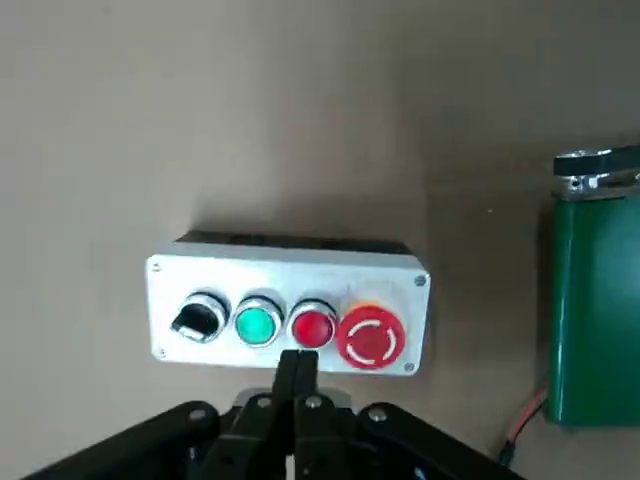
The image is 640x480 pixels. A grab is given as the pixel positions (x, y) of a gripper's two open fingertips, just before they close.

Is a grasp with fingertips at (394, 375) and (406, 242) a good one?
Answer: No

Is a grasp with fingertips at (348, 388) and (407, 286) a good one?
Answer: No

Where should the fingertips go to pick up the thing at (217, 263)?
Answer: [[286, 363], [290, 236]]

